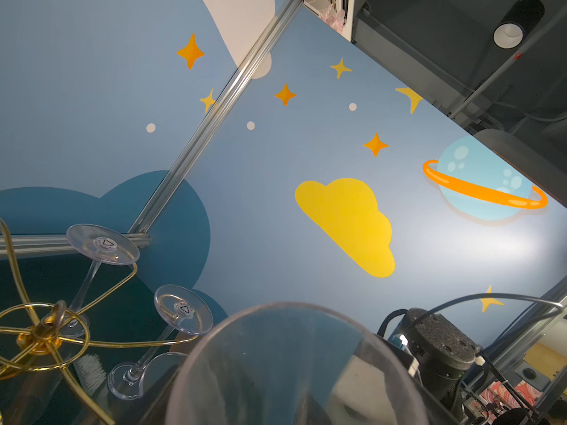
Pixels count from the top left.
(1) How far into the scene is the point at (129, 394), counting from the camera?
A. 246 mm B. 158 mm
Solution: A.
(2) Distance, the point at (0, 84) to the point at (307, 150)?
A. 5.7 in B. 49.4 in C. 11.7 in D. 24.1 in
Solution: D.
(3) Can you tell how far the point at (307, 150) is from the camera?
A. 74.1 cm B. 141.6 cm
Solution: A.
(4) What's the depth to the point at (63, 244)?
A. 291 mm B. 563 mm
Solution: B.
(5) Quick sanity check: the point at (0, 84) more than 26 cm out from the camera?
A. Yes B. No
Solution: A.
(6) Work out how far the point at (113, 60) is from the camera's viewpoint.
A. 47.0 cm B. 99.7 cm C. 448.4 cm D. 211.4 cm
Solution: A.
